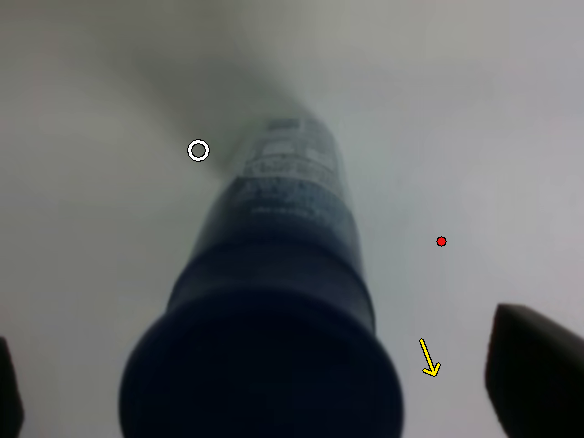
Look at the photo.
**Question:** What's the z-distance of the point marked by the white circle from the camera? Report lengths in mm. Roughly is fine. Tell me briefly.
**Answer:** 264 millimetres from the camera.

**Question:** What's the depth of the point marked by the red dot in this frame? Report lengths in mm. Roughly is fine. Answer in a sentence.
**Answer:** It's roughly 275 millimetres from the lens.

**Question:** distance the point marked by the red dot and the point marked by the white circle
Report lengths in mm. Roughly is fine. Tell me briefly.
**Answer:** Somewhere around 156 millimetres.

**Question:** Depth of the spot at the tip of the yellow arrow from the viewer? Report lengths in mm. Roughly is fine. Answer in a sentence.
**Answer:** It's roughly 293 millimetres from the lens.

